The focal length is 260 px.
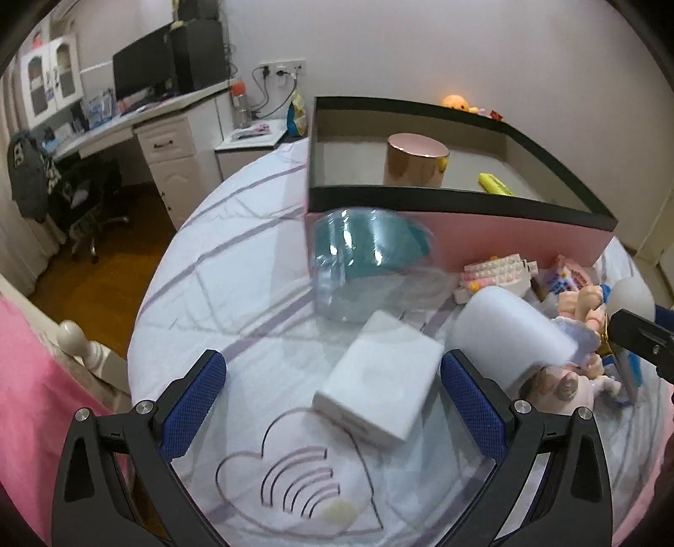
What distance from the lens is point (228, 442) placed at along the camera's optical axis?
8.9 centimetres

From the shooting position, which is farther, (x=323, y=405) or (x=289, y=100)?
(x=289, y=100)

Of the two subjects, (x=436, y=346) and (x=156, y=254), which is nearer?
(x=436, y=346)

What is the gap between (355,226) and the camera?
108mm

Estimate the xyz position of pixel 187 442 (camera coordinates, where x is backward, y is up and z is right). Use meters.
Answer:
(-0.066, -0.058, -0.050)

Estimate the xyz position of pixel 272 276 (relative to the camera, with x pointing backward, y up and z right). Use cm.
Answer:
(-15.0, 0.0, -3.5)

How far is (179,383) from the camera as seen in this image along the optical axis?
78 mm

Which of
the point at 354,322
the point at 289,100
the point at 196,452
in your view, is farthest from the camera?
the point at 289,100

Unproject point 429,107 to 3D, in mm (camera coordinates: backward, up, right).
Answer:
(-266, 219, 128)

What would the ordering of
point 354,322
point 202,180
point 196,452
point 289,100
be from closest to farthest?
point 196,452 → point 354,322 → point 202,180 → point 289,100

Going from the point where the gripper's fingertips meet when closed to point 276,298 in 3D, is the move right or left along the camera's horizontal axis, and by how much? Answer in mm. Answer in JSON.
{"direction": "left", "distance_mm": 29}

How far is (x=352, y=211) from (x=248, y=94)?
145.1cm

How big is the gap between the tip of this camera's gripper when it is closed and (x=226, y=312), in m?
0.059

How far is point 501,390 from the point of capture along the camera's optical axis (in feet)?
0.232

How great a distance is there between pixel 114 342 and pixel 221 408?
1.200 meters

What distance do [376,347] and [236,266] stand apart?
0.101 m

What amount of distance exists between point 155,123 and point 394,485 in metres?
1.227

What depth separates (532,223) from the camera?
12.4 cm

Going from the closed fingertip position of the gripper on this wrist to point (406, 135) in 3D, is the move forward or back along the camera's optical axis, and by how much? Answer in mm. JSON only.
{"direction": "forward", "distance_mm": 40}

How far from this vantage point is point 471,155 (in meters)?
0.285

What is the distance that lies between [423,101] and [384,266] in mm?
1383

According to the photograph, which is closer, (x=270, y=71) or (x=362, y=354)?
(x=362, y=354)

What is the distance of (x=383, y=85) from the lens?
1026 millimetres

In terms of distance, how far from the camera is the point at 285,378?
0.111 meters

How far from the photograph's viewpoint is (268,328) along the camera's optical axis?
128 millimetres

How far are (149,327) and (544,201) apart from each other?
1.298ft

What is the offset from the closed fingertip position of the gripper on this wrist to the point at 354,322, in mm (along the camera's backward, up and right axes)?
(0, 12, 12)
